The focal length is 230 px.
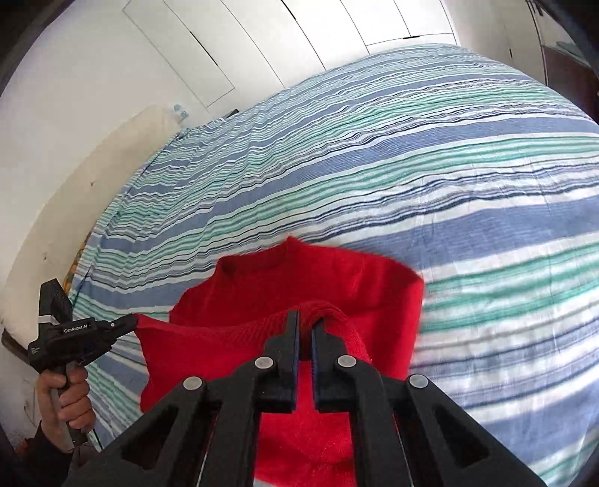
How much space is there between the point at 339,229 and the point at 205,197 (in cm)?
46.0

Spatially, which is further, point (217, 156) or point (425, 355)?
point (217, 156)

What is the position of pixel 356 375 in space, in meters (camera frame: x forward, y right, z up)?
(0.069, 0.018, -0.040)

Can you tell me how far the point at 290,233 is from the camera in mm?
323

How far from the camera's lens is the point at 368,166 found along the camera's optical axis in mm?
321

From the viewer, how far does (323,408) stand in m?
0.066

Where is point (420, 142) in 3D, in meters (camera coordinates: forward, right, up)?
(0.294, 0.185, 0.179)

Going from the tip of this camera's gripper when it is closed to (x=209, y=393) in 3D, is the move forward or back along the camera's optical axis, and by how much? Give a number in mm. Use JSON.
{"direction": "back", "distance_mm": 65}

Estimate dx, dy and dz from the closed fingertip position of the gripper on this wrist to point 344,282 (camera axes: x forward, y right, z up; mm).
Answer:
(101, 42, 12)

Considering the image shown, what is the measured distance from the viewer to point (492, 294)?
14.8 cm

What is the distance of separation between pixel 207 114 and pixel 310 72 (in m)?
1.036

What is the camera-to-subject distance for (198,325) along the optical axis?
0.309 meters

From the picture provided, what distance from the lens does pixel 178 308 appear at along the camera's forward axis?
35.6 centimetres

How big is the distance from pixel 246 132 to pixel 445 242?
2.834ft

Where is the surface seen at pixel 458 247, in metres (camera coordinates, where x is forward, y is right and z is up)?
(0.188, 0.153, 0.010)

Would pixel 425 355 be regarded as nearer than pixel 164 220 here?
Yes

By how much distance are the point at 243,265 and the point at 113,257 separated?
66.1 cm

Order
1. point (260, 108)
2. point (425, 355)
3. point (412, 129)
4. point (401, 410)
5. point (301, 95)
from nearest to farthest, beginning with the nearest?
1. point (401, 410)
2. point (425, 355)
3. point (412, 129)
4. point (301, 95)
5. point (260, 108)

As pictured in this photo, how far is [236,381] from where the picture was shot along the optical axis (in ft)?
0.218

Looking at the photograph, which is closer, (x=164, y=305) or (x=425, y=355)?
(x=425, y=355)

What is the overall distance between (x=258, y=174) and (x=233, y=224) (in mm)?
154

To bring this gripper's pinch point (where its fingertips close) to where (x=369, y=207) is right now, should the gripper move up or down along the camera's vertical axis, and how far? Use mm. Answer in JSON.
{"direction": "up", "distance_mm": 99}

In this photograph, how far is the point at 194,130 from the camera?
1241 mm

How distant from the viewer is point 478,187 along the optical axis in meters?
0.203

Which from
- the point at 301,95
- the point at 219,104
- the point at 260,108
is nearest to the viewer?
the point at 301,95

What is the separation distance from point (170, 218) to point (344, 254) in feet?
2.037

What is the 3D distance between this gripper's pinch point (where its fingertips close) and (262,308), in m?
0.150
